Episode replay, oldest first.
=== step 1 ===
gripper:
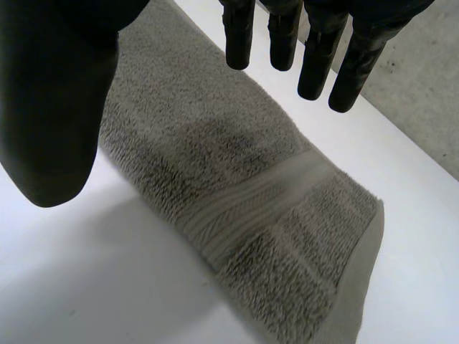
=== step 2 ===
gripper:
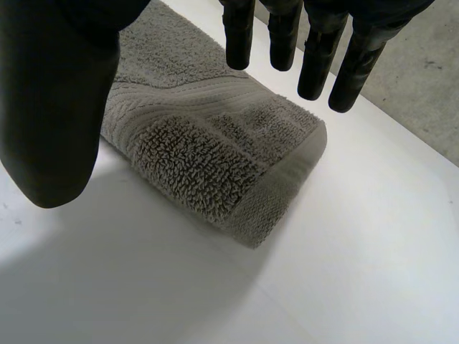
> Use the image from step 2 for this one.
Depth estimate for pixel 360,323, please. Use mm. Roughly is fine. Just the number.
146
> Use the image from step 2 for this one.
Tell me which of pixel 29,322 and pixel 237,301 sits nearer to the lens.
pixel 29,322
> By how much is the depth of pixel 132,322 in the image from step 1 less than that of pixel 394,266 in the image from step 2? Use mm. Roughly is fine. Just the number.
64
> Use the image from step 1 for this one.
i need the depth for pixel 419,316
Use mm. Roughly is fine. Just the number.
220
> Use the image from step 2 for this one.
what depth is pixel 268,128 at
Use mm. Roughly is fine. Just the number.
203
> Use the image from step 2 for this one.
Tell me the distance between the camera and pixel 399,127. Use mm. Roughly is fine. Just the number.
526
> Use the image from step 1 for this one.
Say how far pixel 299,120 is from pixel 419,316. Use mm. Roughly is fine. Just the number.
231
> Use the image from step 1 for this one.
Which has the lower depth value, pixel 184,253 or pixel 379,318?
pixel 184,253
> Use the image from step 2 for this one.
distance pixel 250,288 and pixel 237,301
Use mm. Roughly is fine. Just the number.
10
